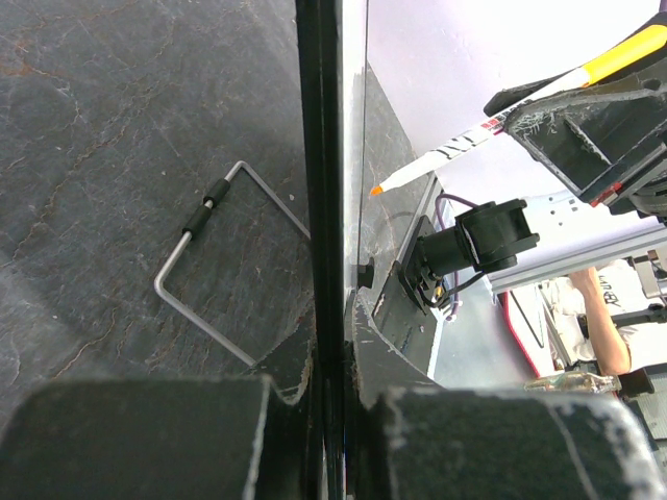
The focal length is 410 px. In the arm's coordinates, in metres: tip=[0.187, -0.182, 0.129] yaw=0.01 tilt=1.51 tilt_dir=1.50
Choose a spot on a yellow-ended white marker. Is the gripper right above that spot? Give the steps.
Yellow-ended white marker: at (651, 39)
Where the gripper would land: (149, 374)
Gap right in the picture ≈ 0.086 m
Gap up in the picture ≈ 0.141 m
Picture right, in the arm's axes = (cos(yaw), sin(yaw)) = (cos(0.01), sin(0.01)) = (1.000, 0.010)
Picture up, in the arm's axes = (-sin(yaw), cos(yaw)) = (-0.010, 1.000)
Move = gap right × picture right + gap up × picture up = 0.086 × (1.000, 0.010) + 0.141 × (-0.010, 1.000) = (0.085, 0.142) m
Target = tip + move = (0.187, -0.182) + (0.085, 0.142) = (0.272, -0.040) m
Length of the move = √(0.085² + 0.142²) = 0.165 m
Lined up (within 0.02 m)? 0.165 ≥ 0.02, so no
